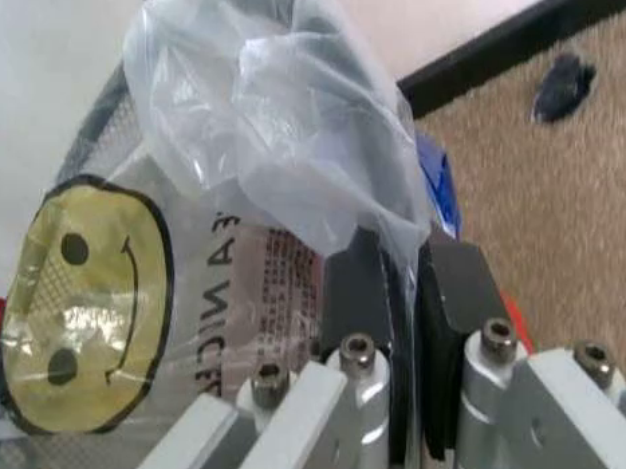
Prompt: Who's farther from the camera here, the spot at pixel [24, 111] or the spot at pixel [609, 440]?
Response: spot at pixel [24, 111]

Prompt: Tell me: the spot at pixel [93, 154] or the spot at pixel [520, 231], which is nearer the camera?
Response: spot at pixel [93, 154]

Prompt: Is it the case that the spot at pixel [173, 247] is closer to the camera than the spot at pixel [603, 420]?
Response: nope

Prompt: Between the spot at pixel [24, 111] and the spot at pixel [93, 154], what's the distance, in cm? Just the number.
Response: 31.9

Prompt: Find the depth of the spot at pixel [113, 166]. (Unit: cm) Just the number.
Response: 21.8

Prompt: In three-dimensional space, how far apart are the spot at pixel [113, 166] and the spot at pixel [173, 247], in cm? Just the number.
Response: 4.0

